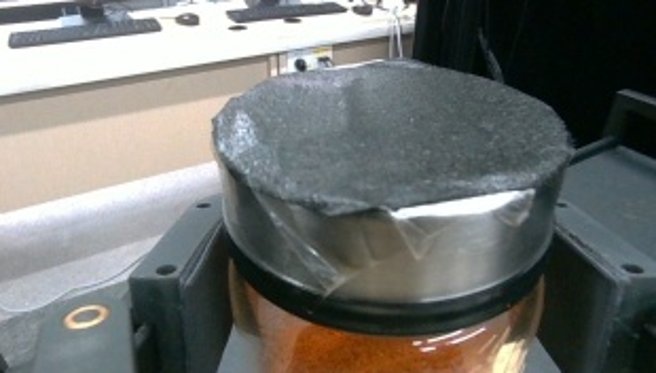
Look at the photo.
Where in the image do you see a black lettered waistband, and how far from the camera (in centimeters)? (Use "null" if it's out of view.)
null
